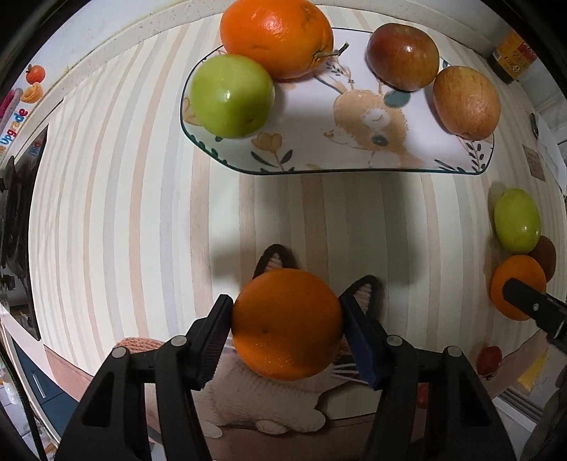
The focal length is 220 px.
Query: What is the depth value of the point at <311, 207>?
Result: about 14.3 cm
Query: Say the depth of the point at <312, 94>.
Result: about 14.0 cm
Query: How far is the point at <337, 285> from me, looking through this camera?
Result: about 14.0 cm
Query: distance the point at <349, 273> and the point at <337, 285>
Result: about 1.2 cm
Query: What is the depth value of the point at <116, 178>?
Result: about 15.2 cm
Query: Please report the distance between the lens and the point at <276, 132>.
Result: about 13.8 cm
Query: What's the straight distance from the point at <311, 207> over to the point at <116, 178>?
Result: about 17.9 cm
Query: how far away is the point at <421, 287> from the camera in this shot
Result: about 13.7 cm
